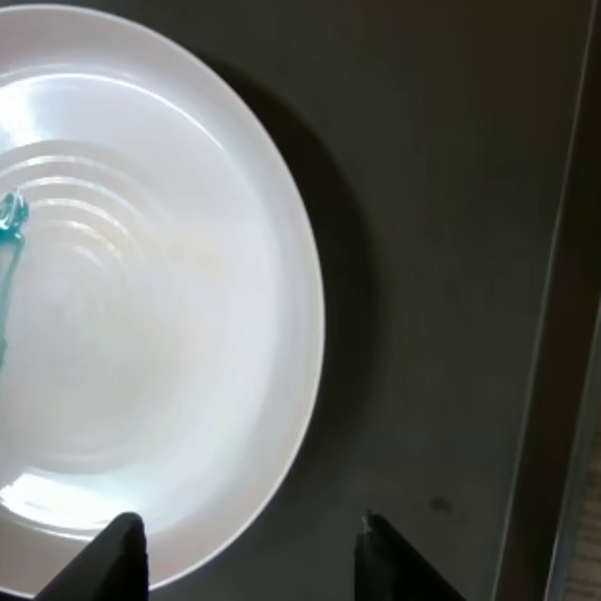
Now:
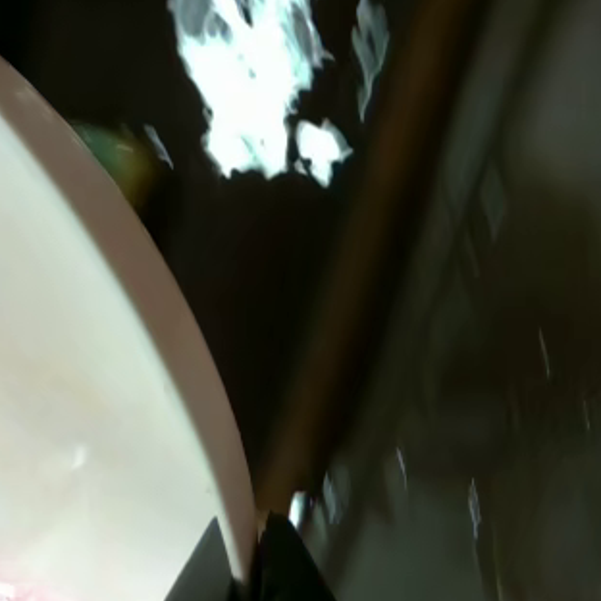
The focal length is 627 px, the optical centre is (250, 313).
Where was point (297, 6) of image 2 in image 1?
out of view
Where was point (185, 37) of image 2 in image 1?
out of view
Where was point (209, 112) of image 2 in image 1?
out of view
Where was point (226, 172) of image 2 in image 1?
out of view
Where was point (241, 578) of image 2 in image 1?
on the gripper
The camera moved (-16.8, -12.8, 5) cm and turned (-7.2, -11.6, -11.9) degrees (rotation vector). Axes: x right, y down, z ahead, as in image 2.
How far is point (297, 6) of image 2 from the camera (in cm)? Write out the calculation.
In image 1: out of view, so can't triangulate
Depth by eye ~ 21.3 cm
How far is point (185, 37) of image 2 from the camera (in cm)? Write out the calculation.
In image 1: out of view, so can't triangulate
Depth by eye ~ 23.4 cm
